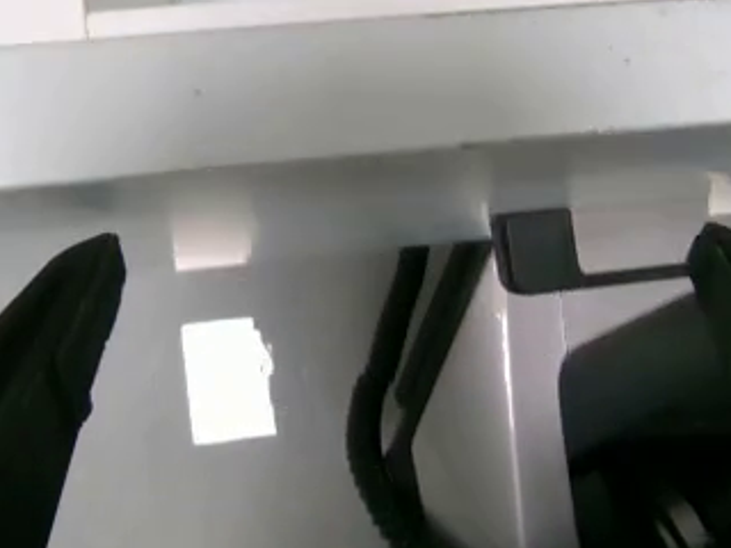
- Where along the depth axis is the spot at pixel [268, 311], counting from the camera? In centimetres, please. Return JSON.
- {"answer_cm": 55.7}
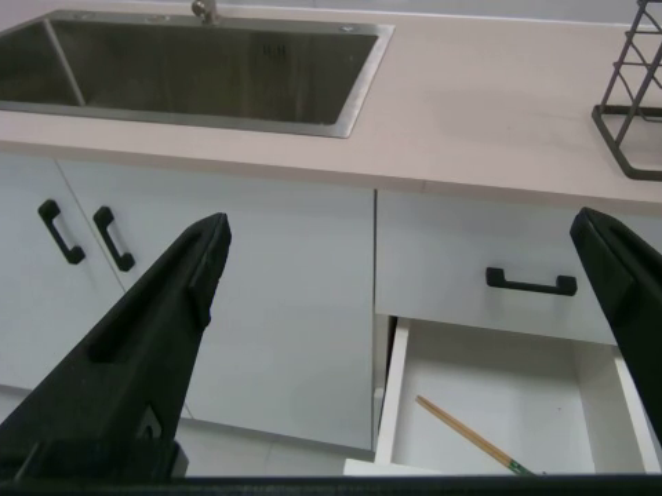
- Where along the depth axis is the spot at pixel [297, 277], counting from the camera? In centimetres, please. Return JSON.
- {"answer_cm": 58.7}
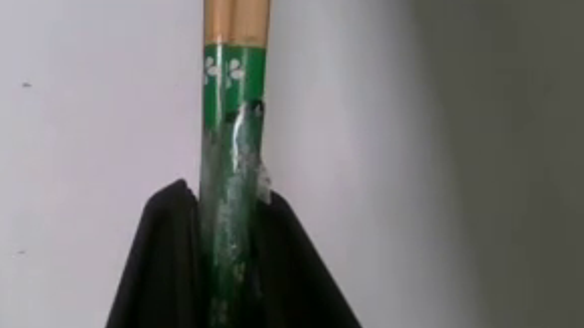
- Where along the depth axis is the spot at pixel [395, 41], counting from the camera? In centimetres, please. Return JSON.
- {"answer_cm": 24.2}
